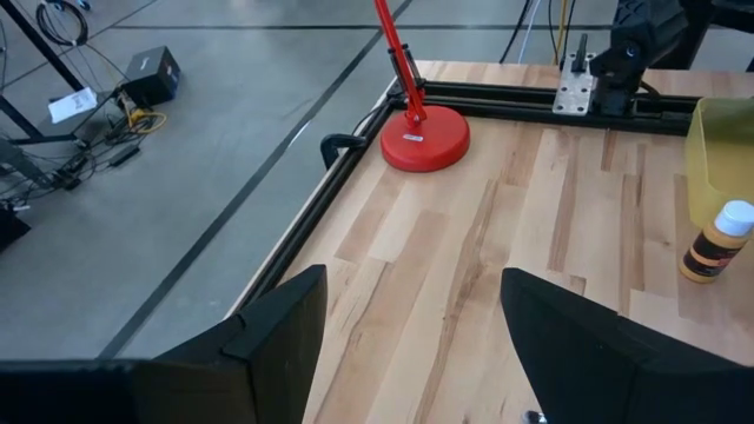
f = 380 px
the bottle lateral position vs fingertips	Right by 313 mm.
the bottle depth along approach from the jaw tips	233 mm.
